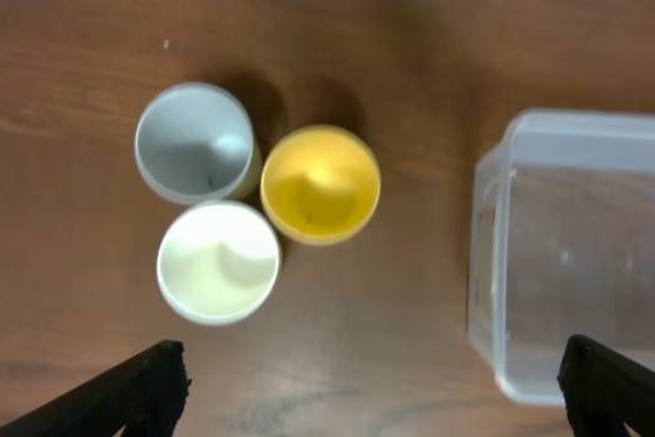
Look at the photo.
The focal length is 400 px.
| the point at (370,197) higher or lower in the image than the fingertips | higher |
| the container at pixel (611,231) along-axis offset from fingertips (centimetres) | 25 |
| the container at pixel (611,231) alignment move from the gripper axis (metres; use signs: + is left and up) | (-0.22, -0.09) |
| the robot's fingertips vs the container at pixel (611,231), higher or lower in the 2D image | lower |
